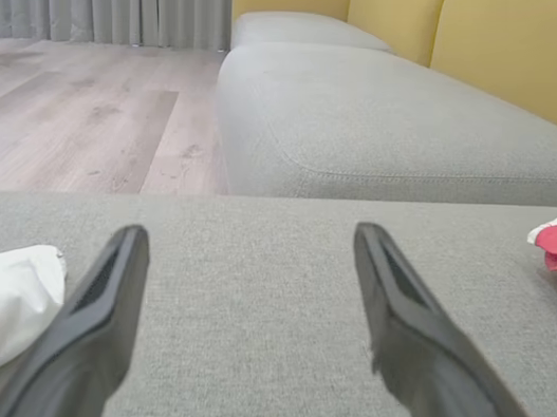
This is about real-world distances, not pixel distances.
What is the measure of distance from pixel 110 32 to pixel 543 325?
3.679m

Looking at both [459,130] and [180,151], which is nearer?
[459,130]

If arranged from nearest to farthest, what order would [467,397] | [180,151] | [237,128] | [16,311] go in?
[467,397] → [16,311] → [237,128] → [180,151]

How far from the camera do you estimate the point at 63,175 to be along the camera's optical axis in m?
1.378

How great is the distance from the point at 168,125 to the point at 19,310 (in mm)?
1704

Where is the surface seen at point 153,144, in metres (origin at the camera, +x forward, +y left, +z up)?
(1.698, 0.415, 0.216)

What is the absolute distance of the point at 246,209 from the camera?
0.441 meters

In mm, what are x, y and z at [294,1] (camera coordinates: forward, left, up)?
(2759, -84, 1114)

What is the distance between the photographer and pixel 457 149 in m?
0.740

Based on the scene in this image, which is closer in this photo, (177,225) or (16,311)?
(16,311)

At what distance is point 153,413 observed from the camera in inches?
9.13

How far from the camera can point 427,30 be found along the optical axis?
172.6 cm

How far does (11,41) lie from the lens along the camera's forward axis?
326.9 cm

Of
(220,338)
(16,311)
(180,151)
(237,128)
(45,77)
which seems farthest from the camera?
(45,77)

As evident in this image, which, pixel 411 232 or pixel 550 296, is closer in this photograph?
pixel 550 296

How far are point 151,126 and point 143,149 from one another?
267 millimetres

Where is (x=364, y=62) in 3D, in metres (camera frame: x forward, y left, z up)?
(1.312, -0.215, 0.369)

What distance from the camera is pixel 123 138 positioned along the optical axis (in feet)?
5.611

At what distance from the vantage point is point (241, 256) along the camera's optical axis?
1.185 feet

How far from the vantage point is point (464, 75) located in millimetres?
1467

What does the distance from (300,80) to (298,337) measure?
81.2 centimetres

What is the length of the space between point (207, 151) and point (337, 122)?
0.940m

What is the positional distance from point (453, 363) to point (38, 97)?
2.316 meters
